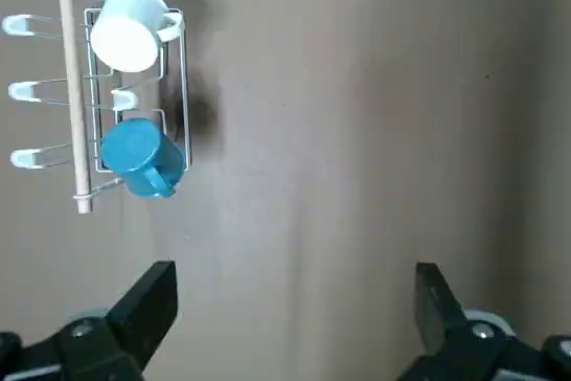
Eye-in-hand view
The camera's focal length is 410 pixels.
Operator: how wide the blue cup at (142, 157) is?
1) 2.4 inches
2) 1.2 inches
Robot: 1)
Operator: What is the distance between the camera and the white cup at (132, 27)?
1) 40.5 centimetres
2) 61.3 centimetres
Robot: 1)
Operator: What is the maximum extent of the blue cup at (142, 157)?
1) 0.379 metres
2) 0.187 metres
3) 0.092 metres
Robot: 3)
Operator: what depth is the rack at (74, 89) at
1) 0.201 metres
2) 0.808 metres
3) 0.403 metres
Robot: 3)
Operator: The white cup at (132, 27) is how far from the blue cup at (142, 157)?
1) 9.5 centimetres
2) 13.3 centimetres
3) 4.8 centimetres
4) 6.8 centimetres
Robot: 2)
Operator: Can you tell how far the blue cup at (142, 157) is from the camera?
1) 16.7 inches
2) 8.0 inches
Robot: 1)
